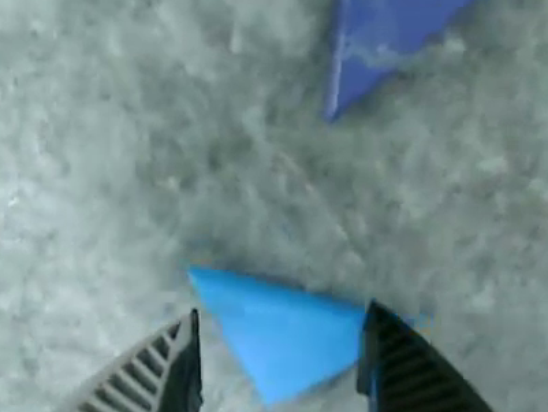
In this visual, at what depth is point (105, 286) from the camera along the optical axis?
0.402 feet

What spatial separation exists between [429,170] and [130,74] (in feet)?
0.187

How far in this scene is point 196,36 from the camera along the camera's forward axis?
0.108 m

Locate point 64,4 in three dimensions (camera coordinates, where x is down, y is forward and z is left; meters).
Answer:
(-0.034, 0.106, 0.035)

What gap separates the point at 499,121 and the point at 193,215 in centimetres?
5.9

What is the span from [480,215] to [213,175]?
5.1 centimetres

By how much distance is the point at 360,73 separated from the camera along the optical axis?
0.352 feet

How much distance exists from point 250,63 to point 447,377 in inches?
2.45

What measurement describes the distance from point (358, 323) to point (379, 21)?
55 millimetres

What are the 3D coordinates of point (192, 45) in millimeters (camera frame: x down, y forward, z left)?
(-28, 109, 14)

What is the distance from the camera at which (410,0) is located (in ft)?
0.345

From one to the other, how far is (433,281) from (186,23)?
0.068m

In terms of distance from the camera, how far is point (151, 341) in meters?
0.105

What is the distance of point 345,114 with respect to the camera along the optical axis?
11.4 centimetres

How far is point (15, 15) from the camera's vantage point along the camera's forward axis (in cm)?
10.6

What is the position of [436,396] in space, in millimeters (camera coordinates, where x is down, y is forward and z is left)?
(29, 96, -25)

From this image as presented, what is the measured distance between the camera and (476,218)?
0.395 ft

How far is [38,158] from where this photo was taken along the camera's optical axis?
11.3 centimetres
